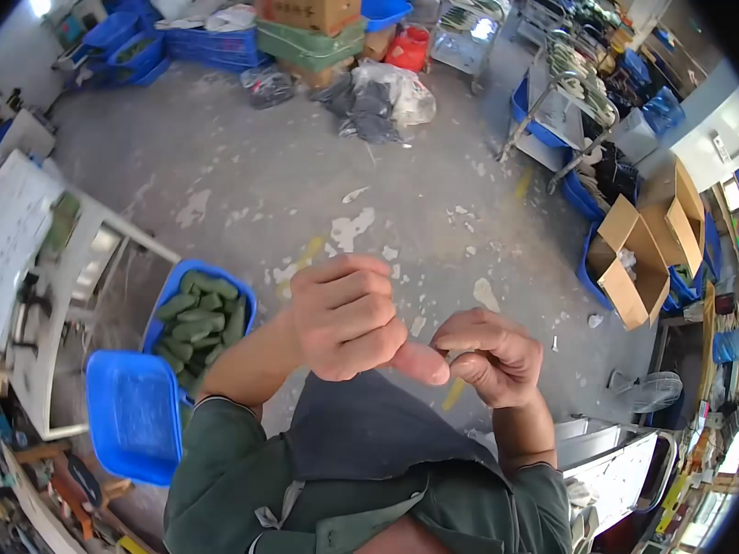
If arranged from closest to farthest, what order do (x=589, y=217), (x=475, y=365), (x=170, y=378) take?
1. (x=475, y=365)
2. (x=170, y=378)
3. (x=589, y=217)

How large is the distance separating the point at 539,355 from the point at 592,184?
72.40 inches

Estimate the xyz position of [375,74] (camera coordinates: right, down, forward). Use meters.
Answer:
(0.054, -1.227, 1.415)

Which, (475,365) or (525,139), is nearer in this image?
(475,365)

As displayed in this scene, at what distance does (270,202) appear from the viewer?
4.775ft

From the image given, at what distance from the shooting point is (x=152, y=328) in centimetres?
107.7

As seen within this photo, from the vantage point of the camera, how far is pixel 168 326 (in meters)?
1.134

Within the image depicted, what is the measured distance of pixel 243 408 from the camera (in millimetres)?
300

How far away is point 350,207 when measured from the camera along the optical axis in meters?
1.487

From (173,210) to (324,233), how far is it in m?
0.977

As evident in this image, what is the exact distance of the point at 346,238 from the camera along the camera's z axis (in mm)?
1437

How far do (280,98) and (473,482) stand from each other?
1984mm

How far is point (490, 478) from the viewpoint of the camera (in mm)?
216

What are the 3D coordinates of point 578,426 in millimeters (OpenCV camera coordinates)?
(1135, 778, 1061)

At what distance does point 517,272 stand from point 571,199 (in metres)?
0.680

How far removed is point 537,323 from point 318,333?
1.577m

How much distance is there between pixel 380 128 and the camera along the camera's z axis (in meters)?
1.531

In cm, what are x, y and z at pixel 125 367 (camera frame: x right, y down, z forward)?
(-112.9, 41.4, 91.5)

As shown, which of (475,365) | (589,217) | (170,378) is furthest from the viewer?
(589,217)

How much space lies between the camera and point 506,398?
186 mm

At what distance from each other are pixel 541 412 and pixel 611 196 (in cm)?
180.8

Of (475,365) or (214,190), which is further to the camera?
(214,190)
